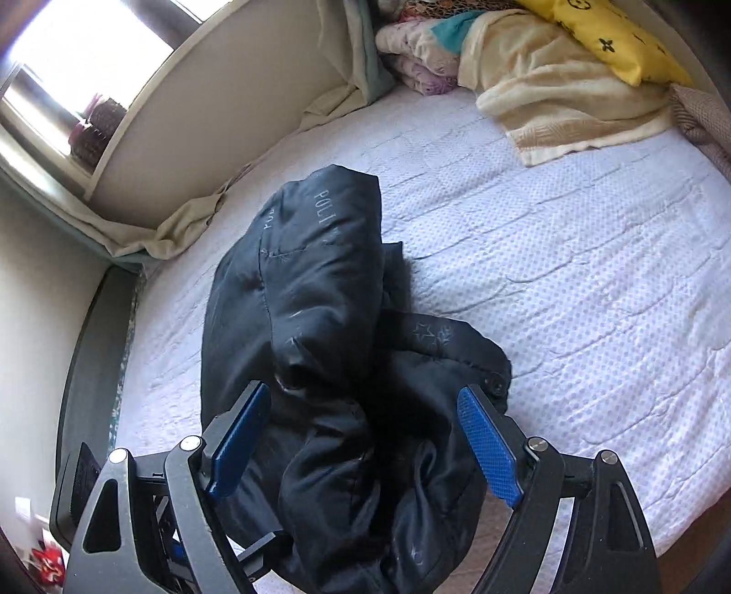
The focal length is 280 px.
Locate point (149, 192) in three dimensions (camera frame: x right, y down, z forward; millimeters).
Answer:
(-861, -488, 821)

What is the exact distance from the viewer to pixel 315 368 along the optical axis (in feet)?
0.502

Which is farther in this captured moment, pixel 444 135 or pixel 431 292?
pixel 444 135

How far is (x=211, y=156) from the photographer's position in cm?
80.7

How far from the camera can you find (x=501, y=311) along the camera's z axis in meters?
0.215

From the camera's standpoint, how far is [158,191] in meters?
0.837

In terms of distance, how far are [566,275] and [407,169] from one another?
0.275 metres

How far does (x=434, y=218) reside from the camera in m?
0.304

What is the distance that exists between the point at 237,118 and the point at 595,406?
3.609 ft

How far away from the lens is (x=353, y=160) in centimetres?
47.1

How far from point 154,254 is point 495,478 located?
1.180 m

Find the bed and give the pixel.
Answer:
[571,283]

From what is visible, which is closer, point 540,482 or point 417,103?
point 540,482

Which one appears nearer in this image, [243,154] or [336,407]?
[336,407]

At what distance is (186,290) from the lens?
0.680m

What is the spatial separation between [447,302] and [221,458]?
0.222 m

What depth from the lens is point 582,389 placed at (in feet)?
0.497

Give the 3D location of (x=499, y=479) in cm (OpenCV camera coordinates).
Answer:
(4.1, 5.0, 6.7)

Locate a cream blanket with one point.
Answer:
(562, 96)
